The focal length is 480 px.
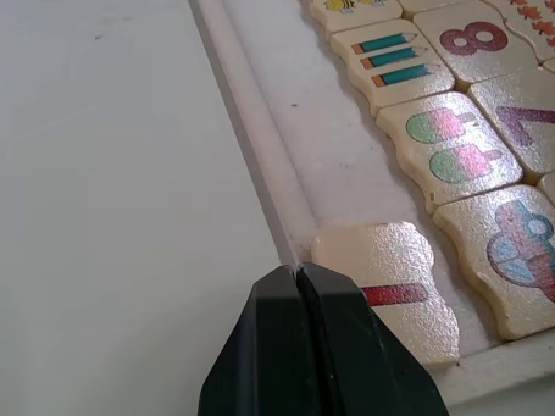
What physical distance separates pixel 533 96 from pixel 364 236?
7.2 centimetres

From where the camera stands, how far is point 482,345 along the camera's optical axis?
0.110 meters

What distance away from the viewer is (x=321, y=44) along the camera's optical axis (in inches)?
6.57

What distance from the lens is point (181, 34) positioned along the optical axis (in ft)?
0.577

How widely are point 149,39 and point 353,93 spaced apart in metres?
0.078

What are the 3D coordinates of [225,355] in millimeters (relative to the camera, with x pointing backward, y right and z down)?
(-71, -8, 22)

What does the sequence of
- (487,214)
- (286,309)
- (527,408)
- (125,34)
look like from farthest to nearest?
(125,34)
(487,214)
(527,408)
(286,309)

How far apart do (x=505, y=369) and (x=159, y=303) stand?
83 millimetres

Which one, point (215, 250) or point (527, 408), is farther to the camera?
point (215, 250)

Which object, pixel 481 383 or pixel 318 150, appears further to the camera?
pixel 318 150

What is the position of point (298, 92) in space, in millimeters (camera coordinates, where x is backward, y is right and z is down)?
(-156, 6, -37)

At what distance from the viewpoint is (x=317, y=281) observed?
0.292ft

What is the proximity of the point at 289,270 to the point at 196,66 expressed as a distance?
95 mm

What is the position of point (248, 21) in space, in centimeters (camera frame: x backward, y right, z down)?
(-17.7, -1.1, -6.8)

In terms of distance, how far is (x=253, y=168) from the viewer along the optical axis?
14.1 cm

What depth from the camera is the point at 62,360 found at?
0.112 meters

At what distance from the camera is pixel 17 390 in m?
0.108

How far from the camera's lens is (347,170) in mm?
138

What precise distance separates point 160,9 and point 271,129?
7.7cm

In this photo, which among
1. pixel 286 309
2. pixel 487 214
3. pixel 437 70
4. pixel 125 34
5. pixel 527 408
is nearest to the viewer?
pixel 286 309

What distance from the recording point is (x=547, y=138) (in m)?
0.140

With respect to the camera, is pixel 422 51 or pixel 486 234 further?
pixel 422 51

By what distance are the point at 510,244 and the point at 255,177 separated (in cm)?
6.9
